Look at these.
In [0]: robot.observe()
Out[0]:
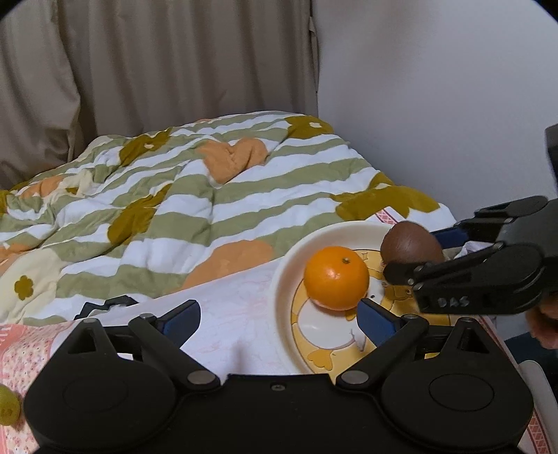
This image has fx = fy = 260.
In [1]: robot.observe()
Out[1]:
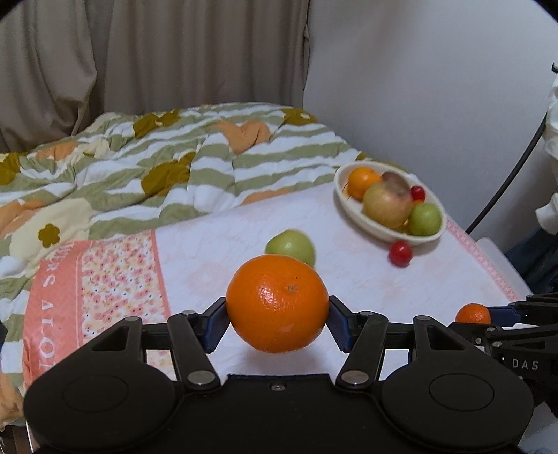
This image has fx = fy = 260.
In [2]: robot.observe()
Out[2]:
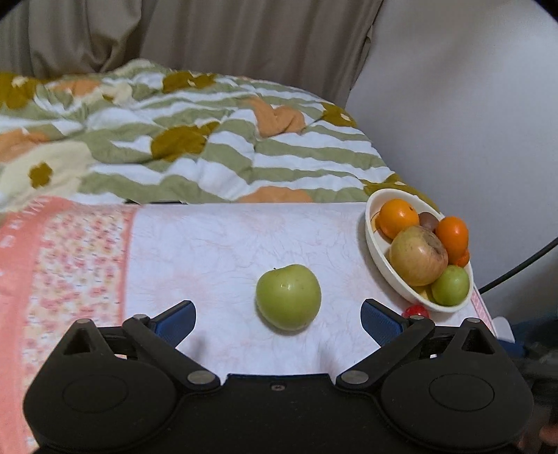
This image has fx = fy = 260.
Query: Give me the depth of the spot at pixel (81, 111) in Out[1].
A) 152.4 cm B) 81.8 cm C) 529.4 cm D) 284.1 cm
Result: B
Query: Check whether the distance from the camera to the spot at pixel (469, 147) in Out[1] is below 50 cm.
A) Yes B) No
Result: B
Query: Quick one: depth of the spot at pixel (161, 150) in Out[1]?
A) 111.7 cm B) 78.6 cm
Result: B
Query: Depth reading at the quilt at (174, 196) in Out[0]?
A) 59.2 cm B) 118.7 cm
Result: A
